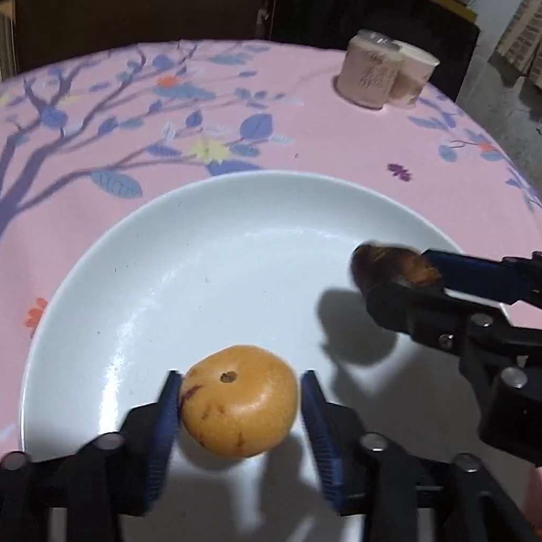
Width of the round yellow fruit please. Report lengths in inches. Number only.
1.5
